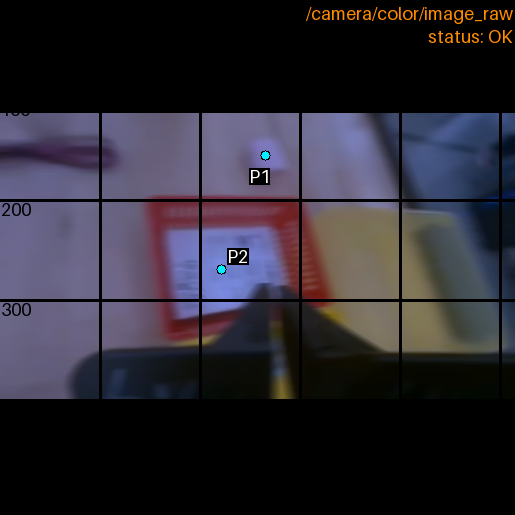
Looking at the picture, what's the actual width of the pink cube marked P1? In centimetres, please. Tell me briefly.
Edge to edge, the pink cube marked P1 spans 4.5 cm.
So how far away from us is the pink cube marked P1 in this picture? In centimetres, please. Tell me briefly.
The pink cube marked P1 lies at roughly 31.8 cm from the camera.
